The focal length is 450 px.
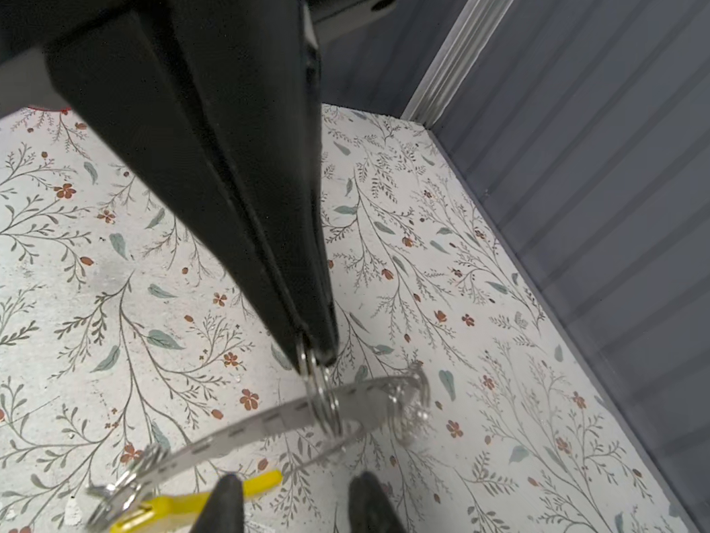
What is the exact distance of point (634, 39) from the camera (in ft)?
1.963

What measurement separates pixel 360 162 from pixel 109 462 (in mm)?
492

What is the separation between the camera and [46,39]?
6.9 cm

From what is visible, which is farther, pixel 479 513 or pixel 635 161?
pixel 635 161

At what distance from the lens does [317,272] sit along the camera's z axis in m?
0.097

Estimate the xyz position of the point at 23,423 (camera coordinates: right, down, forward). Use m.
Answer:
(-0.220, 0.097, 0.281)

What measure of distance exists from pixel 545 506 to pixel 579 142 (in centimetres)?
43.9

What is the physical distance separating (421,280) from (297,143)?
49.0 centimetres

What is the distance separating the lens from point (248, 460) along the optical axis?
0.340 metres

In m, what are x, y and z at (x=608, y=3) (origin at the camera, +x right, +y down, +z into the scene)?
(0.329, -0.326, 0.622)

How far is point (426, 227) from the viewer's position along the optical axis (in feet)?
2.102

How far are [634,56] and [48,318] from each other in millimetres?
703

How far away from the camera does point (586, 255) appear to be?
2.134 feet

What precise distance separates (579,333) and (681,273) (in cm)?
14.0

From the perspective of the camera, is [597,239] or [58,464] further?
[597,239]

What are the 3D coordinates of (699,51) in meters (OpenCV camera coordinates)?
(0.379, -0.227, 0.544)

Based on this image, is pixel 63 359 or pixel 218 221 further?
pixel 63 359

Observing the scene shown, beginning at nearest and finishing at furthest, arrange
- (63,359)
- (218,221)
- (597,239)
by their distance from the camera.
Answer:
(218,221)
(63,359)
(597,239)

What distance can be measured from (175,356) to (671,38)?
0.638m

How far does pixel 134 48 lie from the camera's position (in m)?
0.071

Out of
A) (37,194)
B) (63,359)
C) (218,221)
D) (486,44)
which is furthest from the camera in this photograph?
(486,44)

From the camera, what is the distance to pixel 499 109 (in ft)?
2.508

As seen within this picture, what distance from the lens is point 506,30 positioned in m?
0.751
